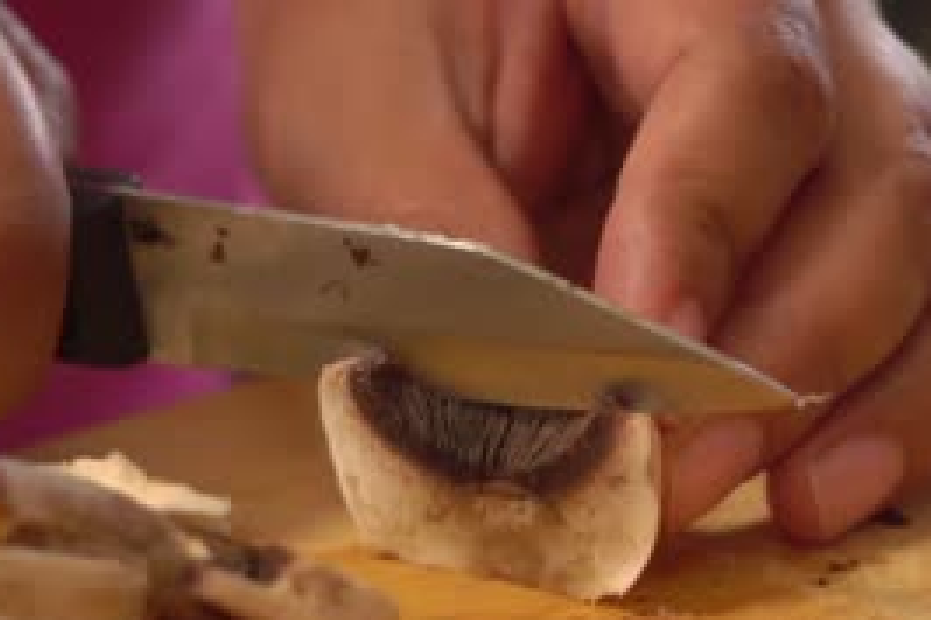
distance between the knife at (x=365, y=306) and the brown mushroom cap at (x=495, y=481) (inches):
1.1
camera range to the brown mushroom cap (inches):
16.7
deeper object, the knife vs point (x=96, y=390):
point (x=96, y=390)
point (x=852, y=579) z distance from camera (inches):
17.1
